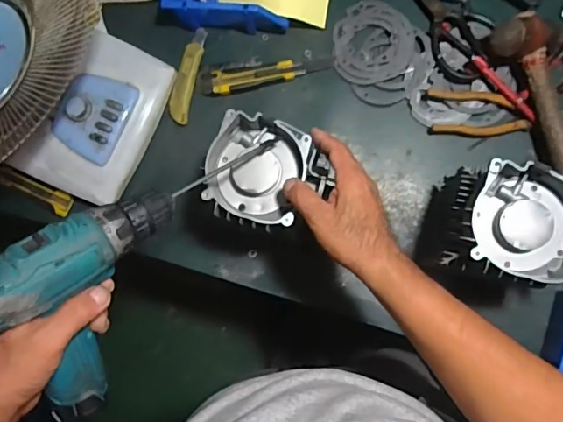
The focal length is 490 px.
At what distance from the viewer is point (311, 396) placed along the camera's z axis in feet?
1.203

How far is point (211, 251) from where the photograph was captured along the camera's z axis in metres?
0.723

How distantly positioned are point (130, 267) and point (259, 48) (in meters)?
0.911

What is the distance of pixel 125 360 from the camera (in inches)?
57.64

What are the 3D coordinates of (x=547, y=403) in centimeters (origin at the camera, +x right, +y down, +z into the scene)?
(18.8, 13.6, 35.6)

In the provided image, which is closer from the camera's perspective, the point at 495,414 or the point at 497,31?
the point at 495,414

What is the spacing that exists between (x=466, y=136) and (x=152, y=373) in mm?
1158

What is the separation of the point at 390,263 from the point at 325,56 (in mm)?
410

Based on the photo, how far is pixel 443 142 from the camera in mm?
727

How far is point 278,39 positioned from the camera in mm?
752

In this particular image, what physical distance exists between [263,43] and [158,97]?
7.16 inches

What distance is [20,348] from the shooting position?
364 millimetres

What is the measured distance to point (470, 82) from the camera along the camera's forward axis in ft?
2.348

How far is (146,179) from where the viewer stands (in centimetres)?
75.5

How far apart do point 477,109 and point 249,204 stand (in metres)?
0.379

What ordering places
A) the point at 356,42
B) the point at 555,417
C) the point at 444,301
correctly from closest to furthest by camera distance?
the point at 555,417 → the point at 444,301 → the point at 356,42

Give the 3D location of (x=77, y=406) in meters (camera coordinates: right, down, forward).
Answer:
(-0.187, 0.179, 0.436)

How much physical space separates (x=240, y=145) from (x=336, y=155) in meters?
0.128

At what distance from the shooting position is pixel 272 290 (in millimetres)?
717

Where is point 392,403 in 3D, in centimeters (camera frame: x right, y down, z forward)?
(8.7, 15.1, 38.9)

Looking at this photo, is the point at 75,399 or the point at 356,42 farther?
the point at 356,42

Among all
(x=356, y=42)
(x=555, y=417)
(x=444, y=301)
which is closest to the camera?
(x=555, y=417)

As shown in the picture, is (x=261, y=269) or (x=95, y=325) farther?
(x=261, y=269)
